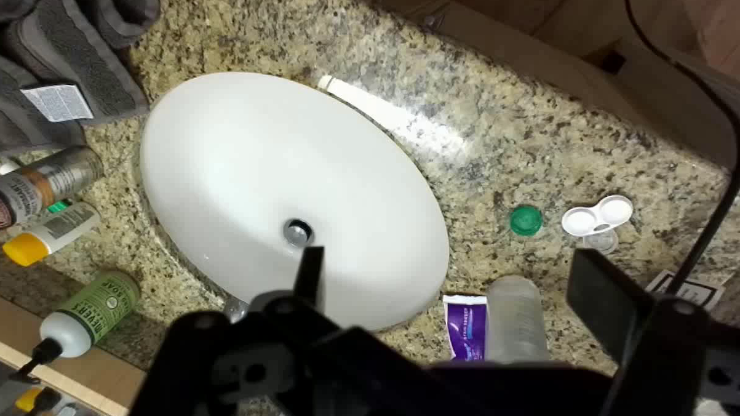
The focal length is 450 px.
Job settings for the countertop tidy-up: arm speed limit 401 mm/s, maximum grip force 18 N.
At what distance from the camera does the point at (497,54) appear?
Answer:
Around 42.8 centimetres.
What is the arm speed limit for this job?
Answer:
The arm speed limit is 401 mm/s.
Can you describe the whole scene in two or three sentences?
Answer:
A white sink is set into a speckled granite countertop, with a dark robot gripper reaching in from the bottom of the view. Several bottles and a gray towel sit to the left of the sink. On the right are a contact lens case, a green cap, a purple and white packet and a translucent bottle.
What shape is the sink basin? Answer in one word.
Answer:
Oval
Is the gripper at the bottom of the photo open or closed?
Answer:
It is open.
